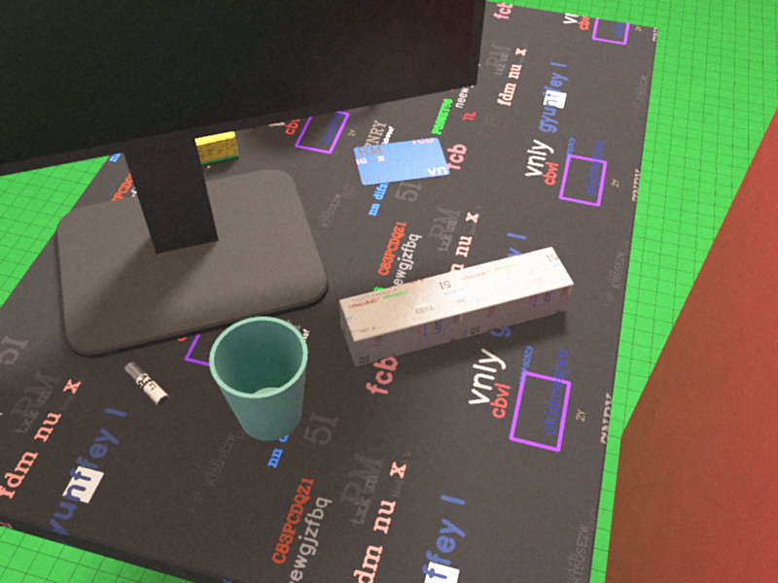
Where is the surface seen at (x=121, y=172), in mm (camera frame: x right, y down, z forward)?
(-259, -115, 797)

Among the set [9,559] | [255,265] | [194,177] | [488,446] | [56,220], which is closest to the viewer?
[488,446]

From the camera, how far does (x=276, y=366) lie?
24.61 inches

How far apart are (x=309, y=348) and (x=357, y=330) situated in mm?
55

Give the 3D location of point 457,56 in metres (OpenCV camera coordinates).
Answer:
(0.053, -0.183, 0.641)

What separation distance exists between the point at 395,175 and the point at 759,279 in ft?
1.42

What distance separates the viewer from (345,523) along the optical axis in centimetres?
57.9

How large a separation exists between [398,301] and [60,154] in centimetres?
27.5

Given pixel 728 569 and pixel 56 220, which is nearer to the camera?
pixel 728 569

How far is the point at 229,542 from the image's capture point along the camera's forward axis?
0.57 metres

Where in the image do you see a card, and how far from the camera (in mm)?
[401, 161], 809 mm

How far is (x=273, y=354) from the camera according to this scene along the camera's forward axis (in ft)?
2.02

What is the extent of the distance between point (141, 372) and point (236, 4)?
0.941ft

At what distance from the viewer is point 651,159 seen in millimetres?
2161

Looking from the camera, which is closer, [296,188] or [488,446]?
[488,446]

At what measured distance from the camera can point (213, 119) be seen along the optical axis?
61.7 centimetres

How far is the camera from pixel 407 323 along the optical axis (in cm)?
64.2

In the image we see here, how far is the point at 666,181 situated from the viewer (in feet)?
6.93

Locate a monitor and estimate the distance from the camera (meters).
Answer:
(179, 96), 0.593 meters
